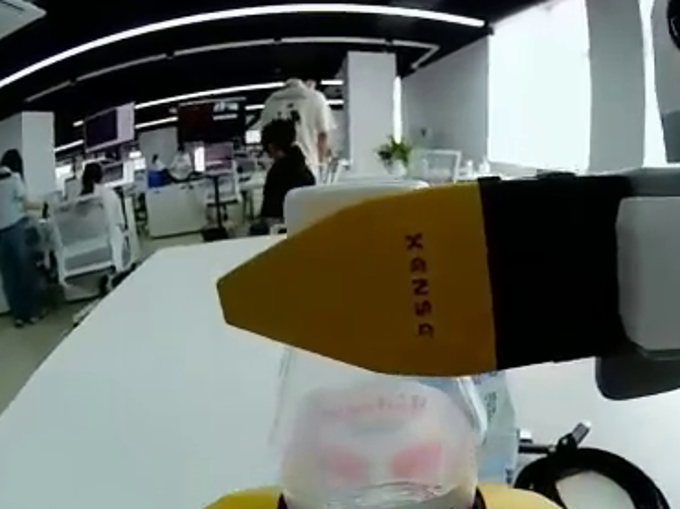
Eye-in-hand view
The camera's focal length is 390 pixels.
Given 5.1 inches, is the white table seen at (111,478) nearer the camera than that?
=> no
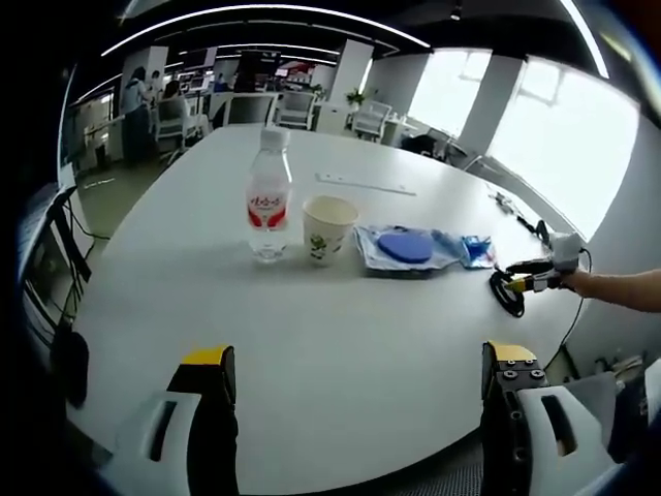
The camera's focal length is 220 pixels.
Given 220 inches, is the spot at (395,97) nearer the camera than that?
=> yes
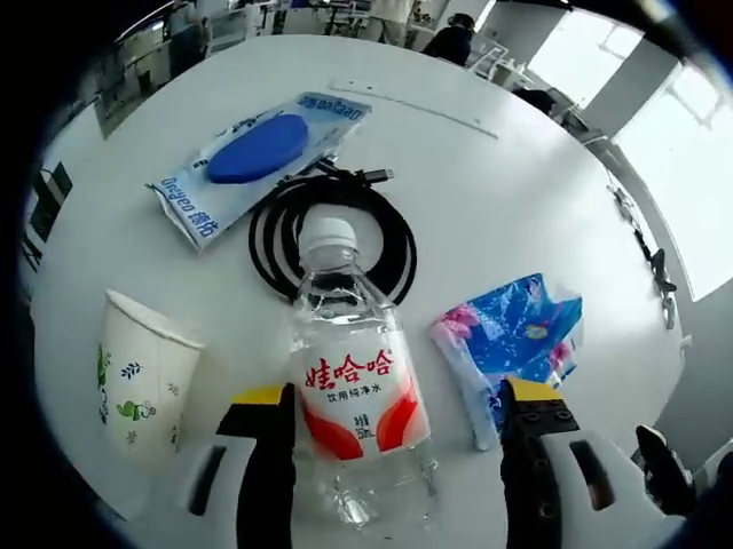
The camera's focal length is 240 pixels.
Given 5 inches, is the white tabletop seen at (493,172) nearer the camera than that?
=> no
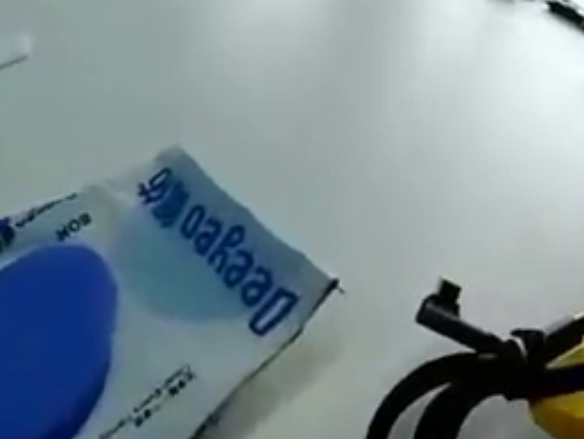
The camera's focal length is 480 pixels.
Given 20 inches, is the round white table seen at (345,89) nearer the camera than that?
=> yes
